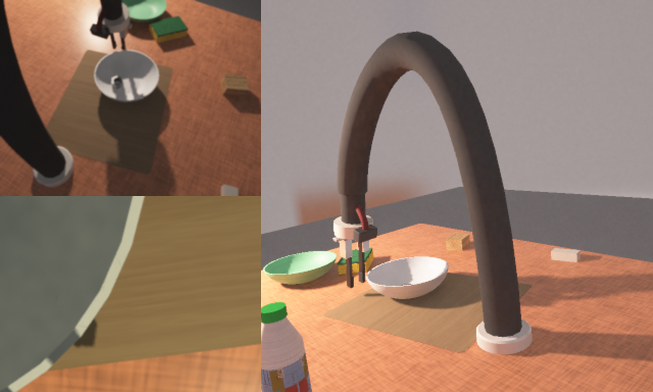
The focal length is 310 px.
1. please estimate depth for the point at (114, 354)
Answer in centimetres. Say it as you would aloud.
fifteen centimetres
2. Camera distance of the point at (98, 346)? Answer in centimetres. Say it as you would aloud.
fifteen centimetres
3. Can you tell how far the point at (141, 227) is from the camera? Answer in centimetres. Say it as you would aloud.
fourteen centimetres
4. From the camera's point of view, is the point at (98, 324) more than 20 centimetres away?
no
